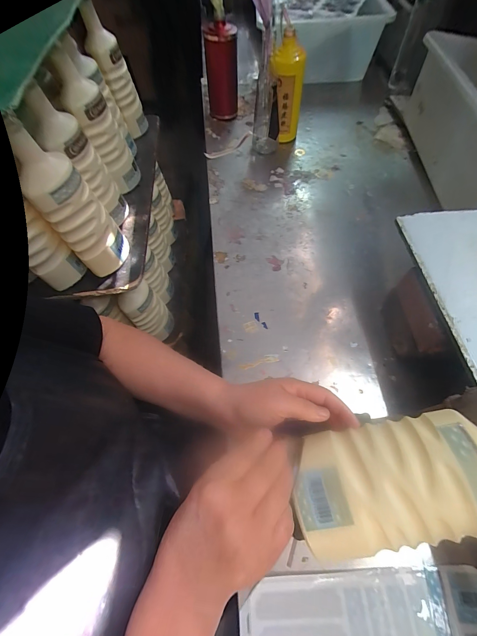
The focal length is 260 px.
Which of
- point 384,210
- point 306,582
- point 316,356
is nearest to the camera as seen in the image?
point 306,582

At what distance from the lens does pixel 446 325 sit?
318 mm

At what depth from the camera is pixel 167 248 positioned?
81.4 cm

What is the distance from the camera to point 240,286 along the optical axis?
0.505 m

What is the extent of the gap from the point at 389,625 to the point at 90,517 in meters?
0.342

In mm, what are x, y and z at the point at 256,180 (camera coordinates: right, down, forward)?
(46, -325, 650)

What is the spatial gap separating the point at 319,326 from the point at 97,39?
66.3 centimetres

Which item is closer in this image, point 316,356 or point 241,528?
point 241,528

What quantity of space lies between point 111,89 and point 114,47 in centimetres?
6.5

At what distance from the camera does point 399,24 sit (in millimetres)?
758

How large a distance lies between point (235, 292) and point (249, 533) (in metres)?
0.381

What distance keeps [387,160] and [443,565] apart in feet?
2.670

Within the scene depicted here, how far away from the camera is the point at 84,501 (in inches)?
8.01

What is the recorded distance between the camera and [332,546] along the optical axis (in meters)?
0.215

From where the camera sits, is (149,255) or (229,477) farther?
(149,255)

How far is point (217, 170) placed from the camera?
2.181 feet

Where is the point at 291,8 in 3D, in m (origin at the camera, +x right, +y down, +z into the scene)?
(0.127, -0.724, 0.658)

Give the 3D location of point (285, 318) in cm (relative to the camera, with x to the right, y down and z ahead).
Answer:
(8.5, 0.4, 46.6)

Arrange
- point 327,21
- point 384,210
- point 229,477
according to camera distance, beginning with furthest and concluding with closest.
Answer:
point 327,21 → point 384,210 → point 229,477

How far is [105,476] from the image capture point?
22.3 centimetres

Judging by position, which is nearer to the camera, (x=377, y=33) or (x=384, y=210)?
(x=384, y=210)

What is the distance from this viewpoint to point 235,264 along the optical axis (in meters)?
0.535

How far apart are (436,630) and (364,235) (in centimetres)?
59.8
